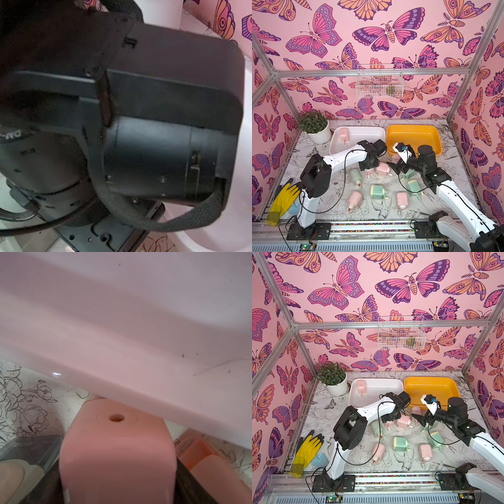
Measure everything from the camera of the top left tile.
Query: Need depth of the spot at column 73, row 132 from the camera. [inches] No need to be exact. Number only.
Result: 5
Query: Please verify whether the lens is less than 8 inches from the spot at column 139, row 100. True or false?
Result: True
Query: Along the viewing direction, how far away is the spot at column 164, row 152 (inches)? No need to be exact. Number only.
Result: 5
